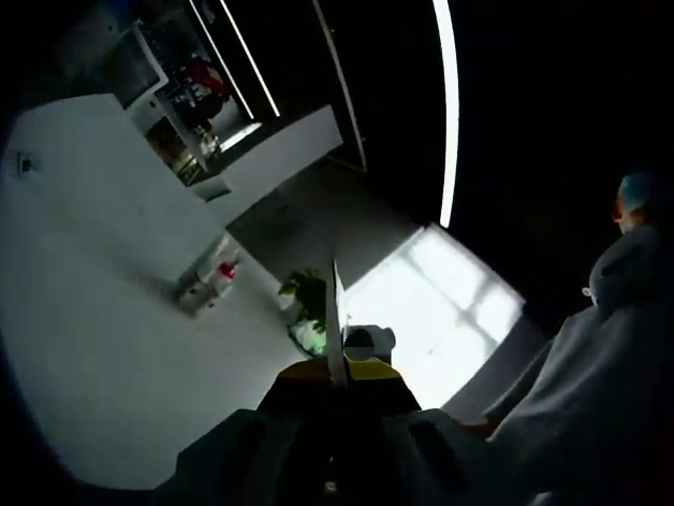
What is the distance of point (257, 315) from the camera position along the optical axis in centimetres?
79.9

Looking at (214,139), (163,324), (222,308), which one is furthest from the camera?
(214,139)

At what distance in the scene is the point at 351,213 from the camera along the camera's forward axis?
3362 mm

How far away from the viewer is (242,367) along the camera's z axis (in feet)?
1.448

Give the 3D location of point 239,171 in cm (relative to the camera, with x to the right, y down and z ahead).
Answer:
(-125.1, -104.6, 260.9)

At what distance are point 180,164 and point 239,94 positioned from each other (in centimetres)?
301.0

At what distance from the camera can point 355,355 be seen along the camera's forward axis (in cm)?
24.7

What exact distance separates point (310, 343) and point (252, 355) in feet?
1.960

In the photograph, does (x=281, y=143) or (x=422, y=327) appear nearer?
(x=422, y=327)

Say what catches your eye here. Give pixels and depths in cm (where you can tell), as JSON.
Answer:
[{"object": "potted plant", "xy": [305, 291], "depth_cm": 113.8}, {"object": "black-and-green pouch", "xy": [335, 313]}, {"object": "white table", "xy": [90, 318]}]

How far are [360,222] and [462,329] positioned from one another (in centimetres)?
198.5

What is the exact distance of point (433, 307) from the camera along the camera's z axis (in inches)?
96.25

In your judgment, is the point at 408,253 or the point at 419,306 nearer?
the point at 419,306

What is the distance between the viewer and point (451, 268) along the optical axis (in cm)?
263.9

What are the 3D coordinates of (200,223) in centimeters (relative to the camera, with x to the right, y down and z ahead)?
(-58.9, -12.4, 84.9)

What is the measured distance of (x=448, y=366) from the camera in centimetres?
202.9

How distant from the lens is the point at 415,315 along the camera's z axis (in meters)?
2.449

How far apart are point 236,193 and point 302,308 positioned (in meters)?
2.310
